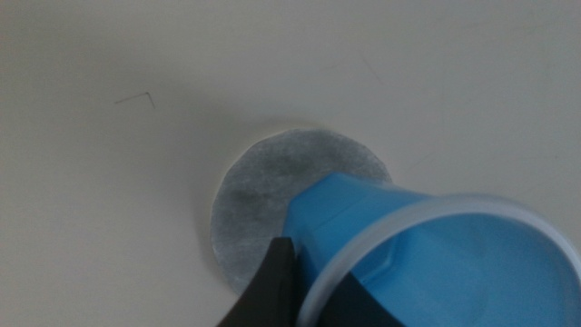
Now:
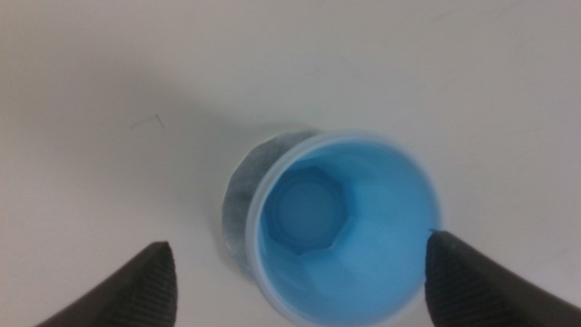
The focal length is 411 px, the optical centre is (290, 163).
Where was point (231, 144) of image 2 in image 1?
[231, 136]
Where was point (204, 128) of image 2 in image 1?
[203, 114]
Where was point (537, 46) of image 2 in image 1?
[570, 69]
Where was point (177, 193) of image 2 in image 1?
[163, 183]
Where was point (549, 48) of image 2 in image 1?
out of view
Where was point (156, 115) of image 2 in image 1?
[149, 93]
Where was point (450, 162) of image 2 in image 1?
[467, 182]
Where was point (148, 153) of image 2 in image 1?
[135, 134]
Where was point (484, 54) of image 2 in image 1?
[515, 70]
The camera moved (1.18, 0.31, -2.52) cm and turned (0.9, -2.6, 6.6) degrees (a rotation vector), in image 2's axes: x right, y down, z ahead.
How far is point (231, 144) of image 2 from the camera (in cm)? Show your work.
In image 1: (231, 136)
Lens distortion: small
Corrected for the turn = (231, 136) rotated by (-0.9, 2.6, -6.6) degrees = (248, 148)
Parallax in x = 248 − 231 = 17 px
Pixels from centre = 248 − 290 = -42 px
Depth = (focal length × move right − pixels from centre × move ahead) / parallax = (411 × 1.18 − (-42) × (-2.52)) / 17 = (484.98 − 105.84) / 17 = 379.14 / 17 = 22.3 cm
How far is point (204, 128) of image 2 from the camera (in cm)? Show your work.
In image 1: (203, 114)
Lens distortion: small
Corrected for the turn = (203, 114) rotated by (-0.9, 2.6, -6.6) degrees = (218, 130)
Parallax in x = 218 − 204 = 14 px
Pixels from centre = 218 − 290 = -72 px
Depth = (focal length × move right − pixels from centre × move ahead) / parallax = (411 × 1.18 − (-72) × (-2.52)) / 14 = (484.98 − 181.44) / 14 = 303.54 / 14 = 21.7 cm
